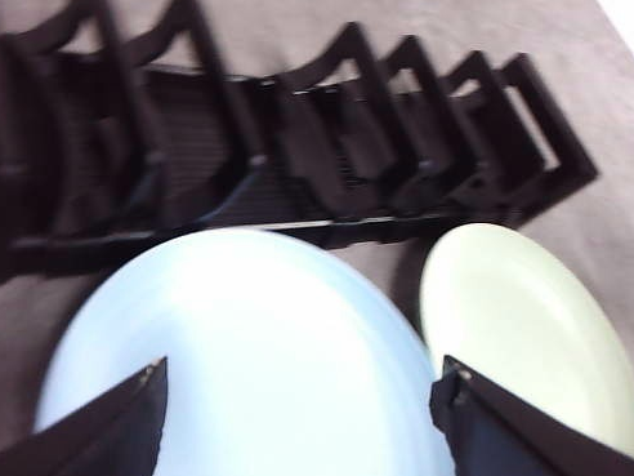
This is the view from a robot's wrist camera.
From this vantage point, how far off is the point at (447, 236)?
roughly 38.6 centimeters
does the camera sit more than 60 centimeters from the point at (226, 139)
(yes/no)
no
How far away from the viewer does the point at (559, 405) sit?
roughly 39.9 centimeters
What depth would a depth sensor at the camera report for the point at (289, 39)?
roughly 45.7 centimeters
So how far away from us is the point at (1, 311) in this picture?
roughly 23.9 centimeters
